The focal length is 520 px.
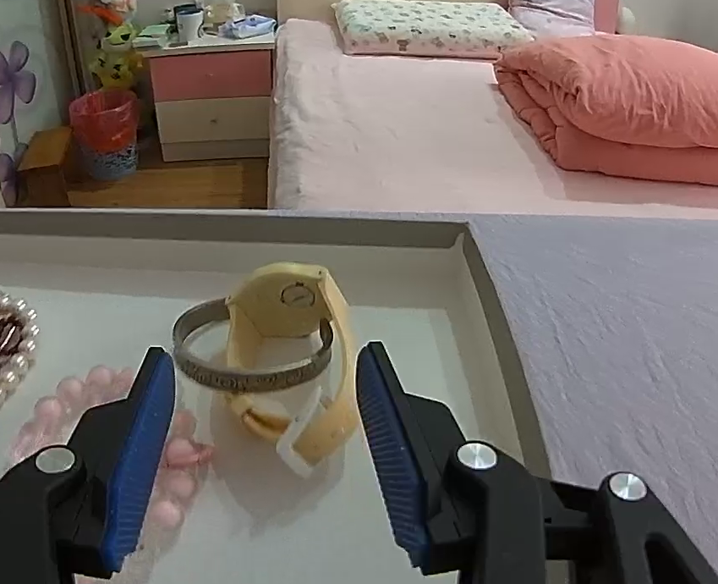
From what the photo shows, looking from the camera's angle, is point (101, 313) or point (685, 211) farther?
point (685, 211)

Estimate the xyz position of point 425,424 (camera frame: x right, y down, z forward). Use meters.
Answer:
(0.012, 0.022, 0.086)

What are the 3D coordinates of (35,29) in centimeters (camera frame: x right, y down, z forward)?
(-114.5, -93.9, 144.5)

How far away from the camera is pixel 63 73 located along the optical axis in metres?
1.725

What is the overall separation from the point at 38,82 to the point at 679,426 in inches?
79.23

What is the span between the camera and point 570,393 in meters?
0.217

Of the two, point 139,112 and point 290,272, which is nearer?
point 290,272

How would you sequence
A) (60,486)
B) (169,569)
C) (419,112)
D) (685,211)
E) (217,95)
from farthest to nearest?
(217,95), (419,112), (685,211), (169,569), (60,486)

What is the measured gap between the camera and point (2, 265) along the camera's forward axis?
9.49 inches

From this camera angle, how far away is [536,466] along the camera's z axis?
15.7cm

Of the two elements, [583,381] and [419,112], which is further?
[419,112]

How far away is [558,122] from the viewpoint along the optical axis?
1.069m

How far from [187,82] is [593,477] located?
1.797 m

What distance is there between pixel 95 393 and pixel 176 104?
1.749 meters

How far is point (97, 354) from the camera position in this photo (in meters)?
0.210

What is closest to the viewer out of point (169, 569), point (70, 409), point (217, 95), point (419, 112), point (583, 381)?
point (169, 569)

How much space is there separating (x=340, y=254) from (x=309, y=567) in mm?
149

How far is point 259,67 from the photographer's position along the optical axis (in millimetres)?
1639

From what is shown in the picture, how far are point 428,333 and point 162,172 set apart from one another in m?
1.761

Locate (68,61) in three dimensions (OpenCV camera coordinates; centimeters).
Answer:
(-117.0, -93.3, 174.1)

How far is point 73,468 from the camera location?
2.62 inches

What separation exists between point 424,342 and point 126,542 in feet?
0.597

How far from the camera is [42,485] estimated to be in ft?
0.202
